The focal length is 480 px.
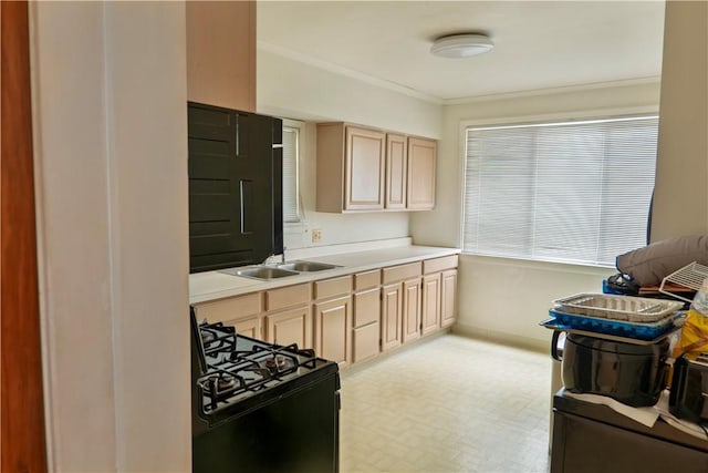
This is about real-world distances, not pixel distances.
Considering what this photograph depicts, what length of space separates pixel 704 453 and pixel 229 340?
135 centimetres

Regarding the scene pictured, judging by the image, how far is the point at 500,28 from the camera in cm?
282

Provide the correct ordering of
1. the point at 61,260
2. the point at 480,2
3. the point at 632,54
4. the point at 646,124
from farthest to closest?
the point at 646,124 > the point at 632,54 > the point at 480,2 > the point at 61,260

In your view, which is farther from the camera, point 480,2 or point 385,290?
point 385,290

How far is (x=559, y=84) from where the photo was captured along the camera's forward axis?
4227 mm

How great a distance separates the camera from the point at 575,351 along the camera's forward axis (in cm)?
122

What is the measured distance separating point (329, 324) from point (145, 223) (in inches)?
120

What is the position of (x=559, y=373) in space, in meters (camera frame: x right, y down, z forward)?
(1.01, 0.68, 2.38)

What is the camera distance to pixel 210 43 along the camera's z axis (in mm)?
1195

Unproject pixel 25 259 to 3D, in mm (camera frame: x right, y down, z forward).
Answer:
(-305, 22, 449)

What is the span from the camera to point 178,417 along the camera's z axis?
565 millimetres

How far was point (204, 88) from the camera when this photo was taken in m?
1.19

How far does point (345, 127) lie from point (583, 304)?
9.59 ft

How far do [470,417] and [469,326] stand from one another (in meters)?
1.93

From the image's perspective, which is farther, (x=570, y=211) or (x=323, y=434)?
(x=570, y=211)

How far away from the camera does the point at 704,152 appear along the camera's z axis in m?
1.93

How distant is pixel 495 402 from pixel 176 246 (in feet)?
10.7

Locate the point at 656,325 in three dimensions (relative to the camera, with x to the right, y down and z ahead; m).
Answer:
(0.71, 0.21, 1.13)

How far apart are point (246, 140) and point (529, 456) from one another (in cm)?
243

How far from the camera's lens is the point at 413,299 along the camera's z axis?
14.3 feet

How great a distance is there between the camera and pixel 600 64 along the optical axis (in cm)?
358

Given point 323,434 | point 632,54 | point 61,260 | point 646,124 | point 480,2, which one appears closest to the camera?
point 61,260
